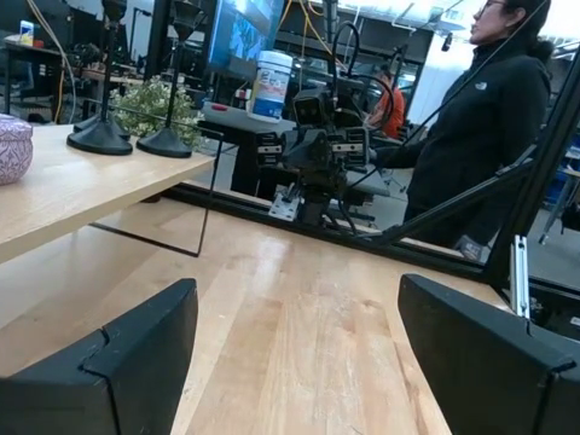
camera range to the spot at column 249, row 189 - 1128 mm
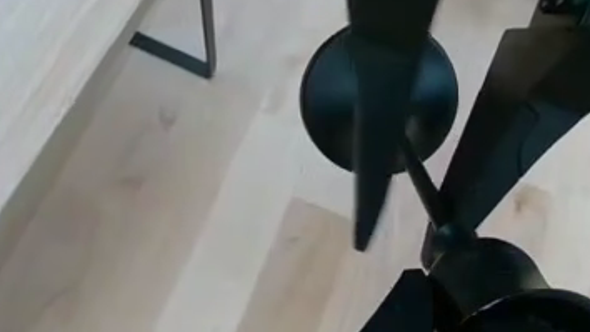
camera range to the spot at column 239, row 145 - 386 mm
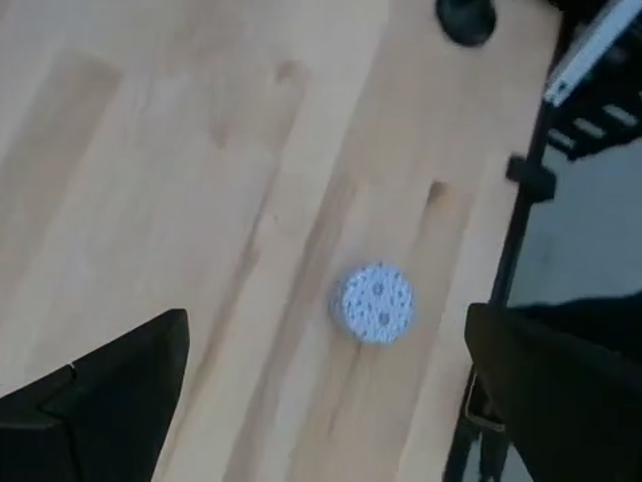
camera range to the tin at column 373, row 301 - 333 mm
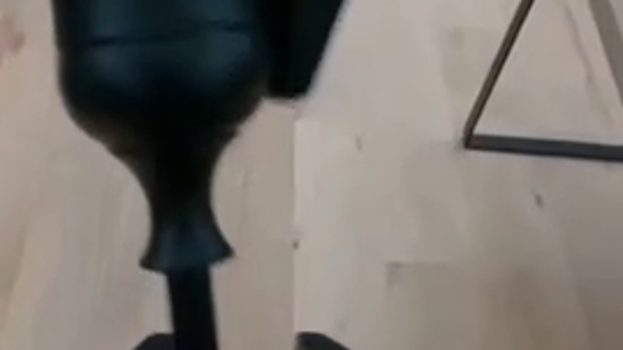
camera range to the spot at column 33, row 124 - 431 mm
